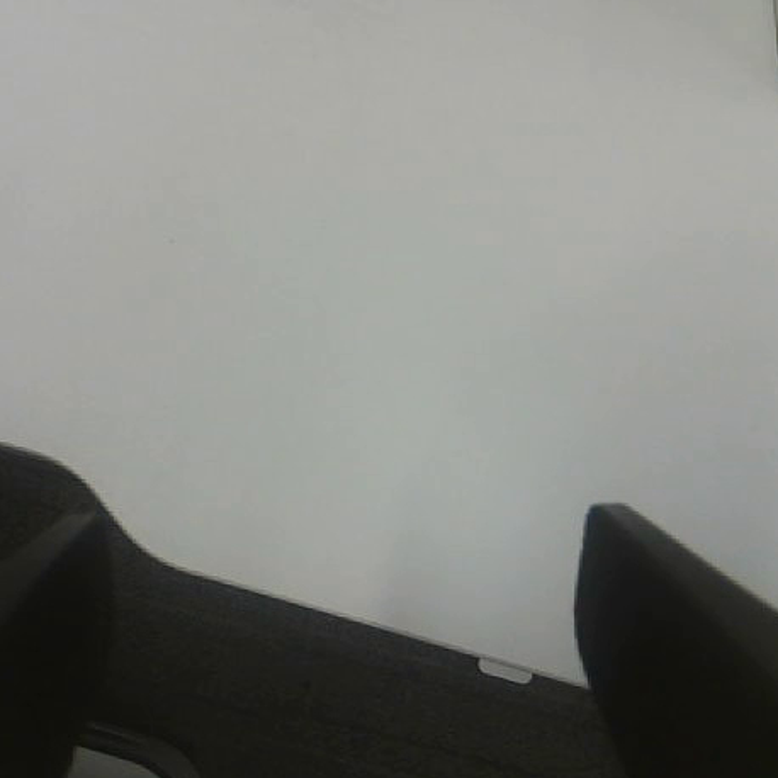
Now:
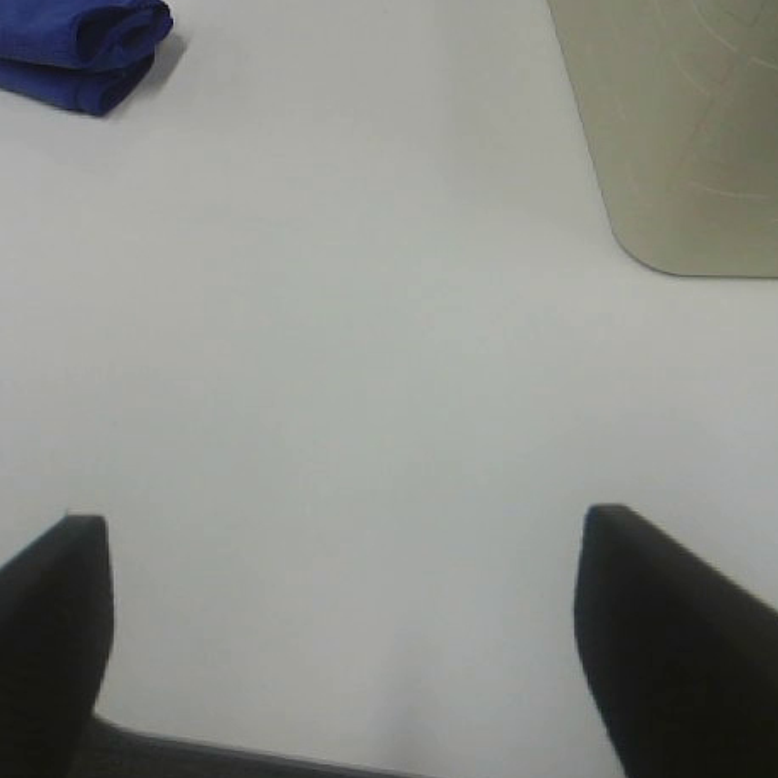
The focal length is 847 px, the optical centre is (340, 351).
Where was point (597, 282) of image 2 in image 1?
[748, 127]
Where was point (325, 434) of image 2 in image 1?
[400, 278]
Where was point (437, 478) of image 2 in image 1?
[519, 344]
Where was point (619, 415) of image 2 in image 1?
[742, 294]
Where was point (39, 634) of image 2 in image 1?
on the gripper
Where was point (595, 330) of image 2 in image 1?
[734, 187]
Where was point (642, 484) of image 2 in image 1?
[753, 379]
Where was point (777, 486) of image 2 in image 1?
out of view
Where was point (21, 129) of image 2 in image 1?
out of view
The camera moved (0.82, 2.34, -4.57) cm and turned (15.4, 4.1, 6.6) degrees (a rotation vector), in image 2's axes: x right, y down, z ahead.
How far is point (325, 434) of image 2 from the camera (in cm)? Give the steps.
Match in image 1: (400, 278)
Lens distortion: small
Without the rotation = (400, 278) rotated by (-15.4, -4.1, -6.6) degrees = (344, 504)
Disparity in y = 504 − 434 = 70 px
Pixels from centre = 504 − 351 = 153 px
Depth = (focal length × move down − pixels from centre × move ahead) / disparity = (847 × 2.34 − 153 × (-4.57)) / 70 = (1981.98 − (-699.21)) / 70 = 2681.19 / 70 = 38.3 cm
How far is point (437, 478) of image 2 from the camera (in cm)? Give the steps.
Match in image 1: (519, 344)
Lens distortion: small
Without the rotation = (519, 344) rotated by (-15.4, -4.1, -6.6) degrees = (472, 557)
Disparity in y = 557 − 478 = 79 px
Pixels from centre = 557 − 351 = 206 px
Depth = (focal length × move down − pixels from centre × move ahead) / disparity = (847 × 2.34 − 206 × (-4.57)) / 79 = (1981.98 − (-941.42)) / 79 = 2923.4 / 79 = 37.0 cm
